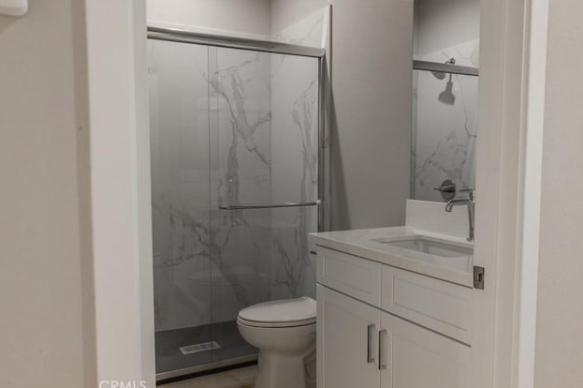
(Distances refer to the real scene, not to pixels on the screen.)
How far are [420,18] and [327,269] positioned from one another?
120cm

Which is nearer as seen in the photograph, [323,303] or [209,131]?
[323,303]

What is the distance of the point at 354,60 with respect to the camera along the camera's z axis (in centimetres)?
272

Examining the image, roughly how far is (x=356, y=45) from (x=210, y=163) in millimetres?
1030

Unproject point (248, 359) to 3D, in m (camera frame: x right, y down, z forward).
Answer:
(-0.26, 1.00, 3.04)

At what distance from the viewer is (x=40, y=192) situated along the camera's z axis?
67cm

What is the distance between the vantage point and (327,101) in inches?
117

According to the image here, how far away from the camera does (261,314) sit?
2485 mm

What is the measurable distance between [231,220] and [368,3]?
1401mm

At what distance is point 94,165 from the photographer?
2.24 ft

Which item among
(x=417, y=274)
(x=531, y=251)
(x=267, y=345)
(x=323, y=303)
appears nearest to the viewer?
(x=531, y=251)

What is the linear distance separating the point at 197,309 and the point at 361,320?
142 cm

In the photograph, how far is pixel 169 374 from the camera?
2820mm

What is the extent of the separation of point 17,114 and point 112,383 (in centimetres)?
39

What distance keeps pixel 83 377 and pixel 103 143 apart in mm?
325

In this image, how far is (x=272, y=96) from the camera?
301 centimetres

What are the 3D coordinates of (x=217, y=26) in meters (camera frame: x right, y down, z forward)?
(-0.49, -1.11, 3.37)

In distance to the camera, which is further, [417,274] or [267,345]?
[267,345]

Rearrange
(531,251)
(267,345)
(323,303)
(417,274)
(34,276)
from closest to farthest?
(34,276)
(531,251)
(417,274)
(323,303)
(267,345)

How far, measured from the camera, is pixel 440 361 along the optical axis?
1.47 meters

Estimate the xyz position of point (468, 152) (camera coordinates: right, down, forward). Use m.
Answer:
(0.74, -0.17, 2.11)

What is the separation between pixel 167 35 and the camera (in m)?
2.67

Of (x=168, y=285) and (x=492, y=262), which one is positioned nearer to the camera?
(x=492, y=262)
